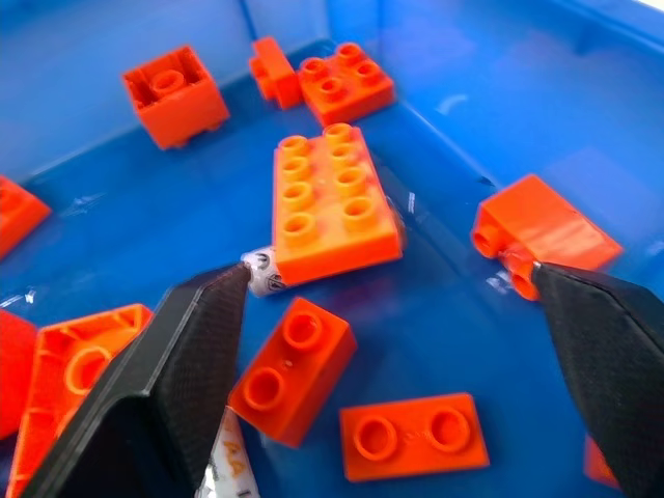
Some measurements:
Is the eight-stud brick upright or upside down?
It is upright, with its studs facing up.

which of the spot at pixel (203, 465) and the large flat brick at (331, 202) does the camera see from farther away
large flat brick at (331, 202)

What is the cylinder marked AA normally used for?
Powering small devices

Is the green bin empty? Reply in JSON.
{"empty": false, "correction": "The bin is blue, not green."}

How far is the spot at pixel (388, 43) from where the picture was taken in inches? Just the number.
6.7

